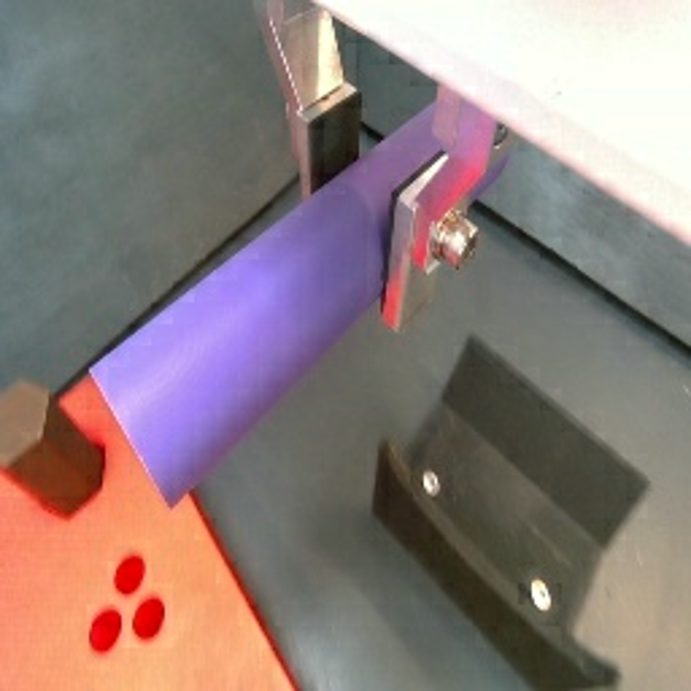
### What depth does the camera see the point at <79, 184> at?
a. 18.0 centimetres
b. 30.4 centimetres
b

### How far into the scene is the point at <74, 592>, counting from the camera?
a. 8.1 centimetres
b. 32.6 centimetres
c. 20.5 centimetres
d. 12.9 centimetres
c

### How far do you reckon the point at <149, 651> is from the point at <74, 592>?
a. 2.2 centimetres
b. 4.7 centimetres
b

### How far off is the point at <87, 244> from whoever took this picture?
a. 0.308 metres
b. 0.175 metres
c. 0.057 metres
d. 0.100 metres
a

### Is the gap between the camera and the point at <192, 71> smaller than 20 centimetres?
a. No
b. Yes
a

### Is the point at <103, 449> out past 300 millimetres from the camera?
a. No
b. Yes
a

